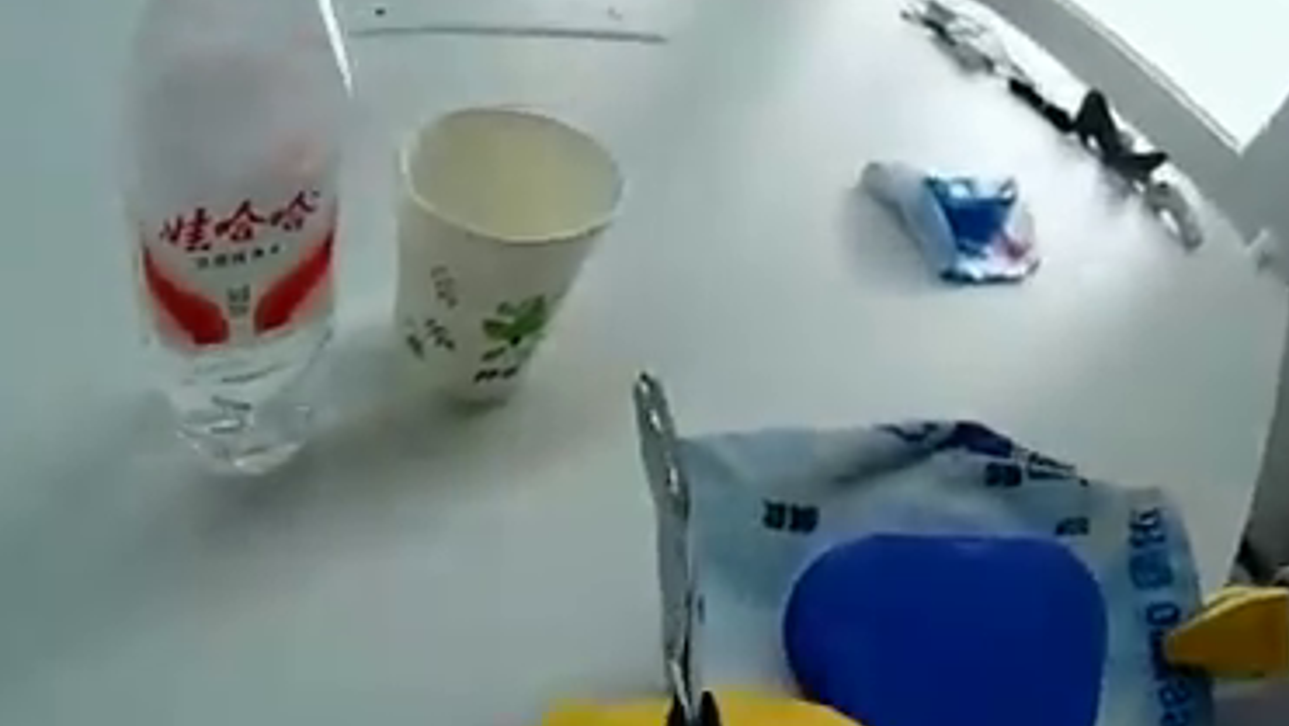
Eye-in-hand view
Question: Whats the length of the paper cup at (x=508, y=203)
Report lengths in mm. Leave out the unit.
Answer: 92

